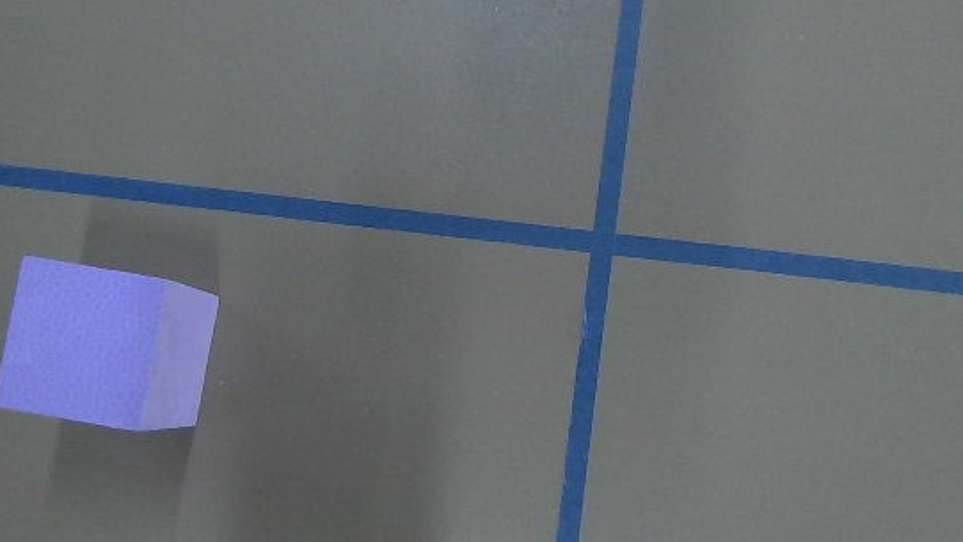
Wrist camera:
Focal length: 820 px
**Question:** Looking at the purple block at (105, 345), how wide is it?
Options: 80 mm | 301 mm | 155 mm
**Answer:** 80 mm

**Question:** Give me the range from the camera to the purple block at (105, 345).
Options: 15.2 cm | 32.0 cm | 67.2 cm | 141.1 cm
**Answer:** 32.0 cm

